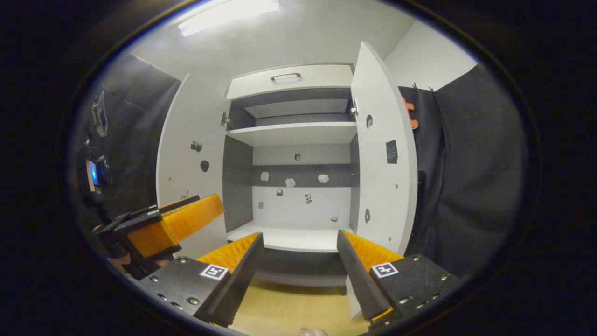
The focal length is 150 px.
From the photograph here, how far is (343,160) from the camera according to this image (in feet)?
2.310

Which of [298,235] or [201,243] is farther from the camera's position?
[298,235]

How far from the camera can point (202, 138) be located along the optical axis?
1.300 feet

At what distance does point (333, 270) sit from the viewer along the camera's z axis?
0.483m

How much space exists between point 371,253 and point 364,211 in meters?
0.295

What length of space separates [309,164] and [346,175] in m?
0.191

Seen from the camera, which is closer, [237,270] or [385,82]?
[237,270]

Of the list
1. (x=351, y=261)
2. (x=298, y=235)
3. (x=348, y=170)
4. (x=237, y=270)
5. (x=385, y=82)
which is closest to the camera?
(x=237, y=270)

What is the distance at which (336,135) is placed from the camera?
1.809 ft

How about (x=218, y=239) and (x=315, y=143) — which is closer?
(x=218, y=239)

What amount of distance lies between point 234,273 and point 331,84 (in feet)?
1.874

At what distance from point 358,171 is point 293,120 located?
1.513ft

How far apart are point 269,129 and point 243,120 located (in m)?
0.251

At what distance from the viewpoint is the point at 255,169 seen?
0.780 metres

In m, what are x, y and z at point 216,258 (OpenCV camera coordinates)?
(-0.064, 0.076, 0.083)

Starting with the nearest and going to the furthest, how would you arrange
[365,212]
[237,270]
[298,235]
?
1. [237,270]
2. [365,212]
3. [298,235]

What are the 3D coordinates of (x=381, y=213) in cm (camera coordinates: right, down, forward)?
(15.4, 8.7, 23.8)

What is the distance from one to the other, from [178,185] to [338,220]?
0.690 metres

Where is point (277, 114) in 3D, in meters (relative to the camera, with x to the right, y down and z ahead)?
(-0.111, -0.340, 0.721)

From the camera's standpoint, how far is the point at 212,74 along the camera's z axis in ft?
1.365

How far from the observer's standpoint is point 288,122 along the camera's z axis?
74.2 centimetres

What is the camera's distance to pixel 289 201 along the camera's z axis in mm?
737

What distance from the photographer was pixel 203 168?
40.9cm
